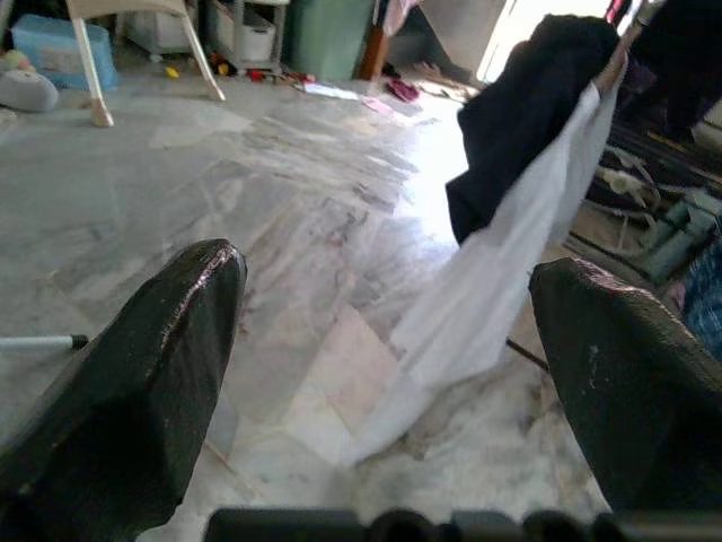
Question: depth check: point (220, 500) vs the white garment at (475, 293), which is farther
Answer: point (220, 500)

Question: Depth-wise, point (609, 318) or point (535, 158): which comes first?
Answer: point (609, 318)

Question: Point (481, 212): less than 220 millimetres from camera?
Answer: No

